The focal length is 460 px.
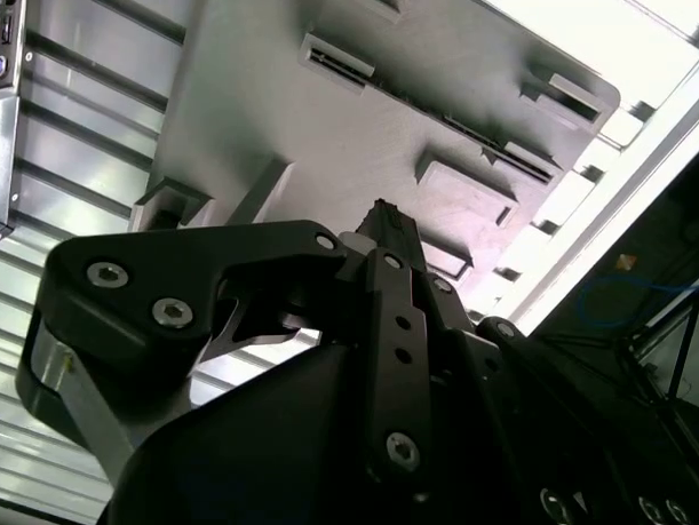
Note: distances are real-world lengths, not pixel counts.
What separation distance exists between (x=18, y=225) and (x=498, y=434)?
1.133 feet

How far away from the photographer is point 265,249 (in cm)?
10.4

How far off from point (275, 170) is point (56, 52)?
0.137 meters

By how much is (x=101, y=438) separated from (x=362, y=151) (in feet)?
0.688

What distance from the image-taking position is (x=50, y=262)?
0.075m

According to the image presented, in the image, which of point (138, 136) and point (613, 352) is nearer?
point (138, 136)

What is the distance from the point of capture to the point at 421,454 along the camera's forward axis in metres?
0.067

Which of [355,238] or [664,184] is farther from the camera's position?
[664,184]

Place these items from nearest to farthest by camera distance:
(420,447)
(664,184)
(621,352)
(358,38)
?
(420,447), (358,38), (664,184), (621,352)

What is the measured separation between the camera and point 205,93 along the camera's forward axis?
0.811 ft

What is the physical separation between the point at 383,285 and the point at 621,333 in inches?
54.14

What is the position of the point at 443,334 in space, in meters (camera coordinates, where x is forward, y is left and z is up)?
(0.108, -0.022, -0.017)

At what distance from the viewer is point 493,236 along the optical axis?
10.89 inches

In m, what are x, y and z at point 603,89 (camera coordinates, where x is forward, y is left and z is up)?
(0.230, -0.131, 0.089)

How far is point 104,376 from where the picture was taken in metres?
0.074

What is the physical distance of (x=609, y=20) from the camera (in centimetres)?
21.7

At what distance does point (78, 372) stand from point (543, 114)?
0.241m

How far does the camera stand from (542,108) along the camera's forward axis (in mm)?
236

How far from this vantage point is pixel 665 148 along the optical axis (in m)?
0.248

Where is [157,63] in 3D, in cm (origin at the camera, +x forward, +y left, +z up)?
(24.6, 10.5, 10.9)

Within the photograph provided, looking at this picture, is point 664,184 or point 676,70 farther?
point 664,184

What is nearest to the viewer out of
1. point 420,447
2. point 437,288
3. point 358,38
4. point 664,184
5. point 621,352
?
point 420,447

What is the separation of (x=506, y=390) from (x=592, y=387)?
4.883 ft
